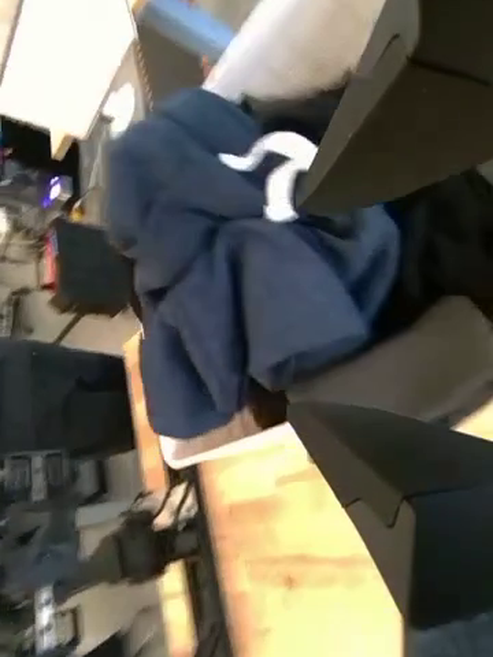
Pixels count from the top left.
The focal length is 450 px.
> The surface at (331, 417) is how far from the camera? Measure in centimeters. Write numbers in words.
nine centimetres
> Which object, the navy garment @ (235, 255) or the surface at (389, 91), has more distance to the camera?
the navy garment @ (235, 255)
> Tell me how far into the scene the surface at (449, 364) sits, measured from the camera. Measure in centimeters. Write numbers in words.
twenty-five centimetres
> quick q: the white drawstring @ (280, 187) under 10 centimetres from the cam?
no
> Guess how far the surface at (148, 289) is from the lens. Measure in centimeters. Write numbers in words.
twenty-nine centimetres
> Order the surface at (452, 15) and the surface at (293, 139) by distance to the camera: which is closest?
the surface at (452, 15)
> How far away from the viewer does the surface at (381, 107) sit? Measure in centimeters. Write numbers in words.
seven centimetres
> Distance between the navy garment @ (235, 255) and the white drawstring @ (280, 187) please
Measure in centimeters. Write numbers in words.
five centimetres
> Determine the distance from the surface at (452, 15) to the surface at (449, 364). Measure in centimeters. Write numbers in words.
twenty-two centimetres
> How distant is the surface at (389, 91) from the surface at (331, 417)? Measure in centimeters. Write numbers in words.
six centimetres
